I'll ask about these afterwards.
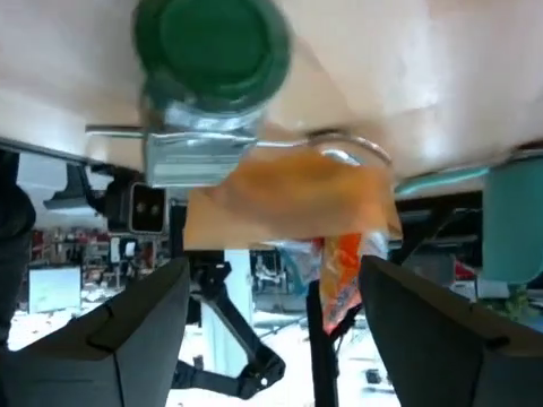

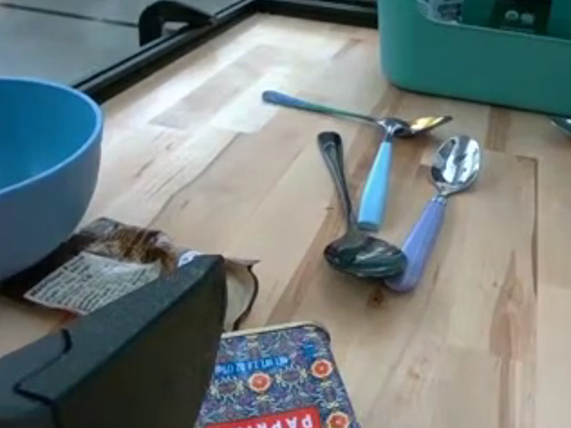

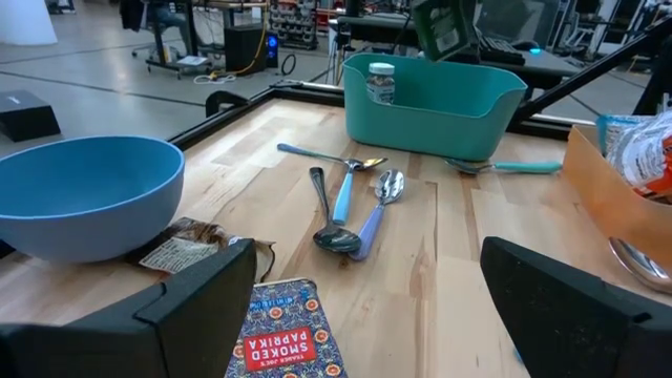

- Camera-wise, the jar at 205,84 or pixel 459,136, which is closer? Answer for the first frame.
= jar at 205,84
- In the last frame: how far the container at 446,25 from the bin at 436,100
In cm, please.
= 19.1
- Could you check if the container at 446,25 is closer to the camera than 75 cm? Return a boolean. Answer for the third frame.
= True
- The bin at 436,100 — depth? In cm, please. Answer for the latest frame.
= 64.5
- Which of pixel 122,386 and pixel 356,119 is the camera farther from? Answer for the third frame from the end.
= pixel 356,119
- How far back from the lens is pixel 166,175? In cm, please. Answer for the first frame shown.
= 16.5
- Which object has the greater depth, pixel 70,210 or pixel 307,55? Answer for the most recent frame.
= pixel 307,55
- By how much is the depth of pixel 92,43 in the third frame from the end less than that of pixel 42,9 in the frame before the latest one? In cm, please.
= 379.3
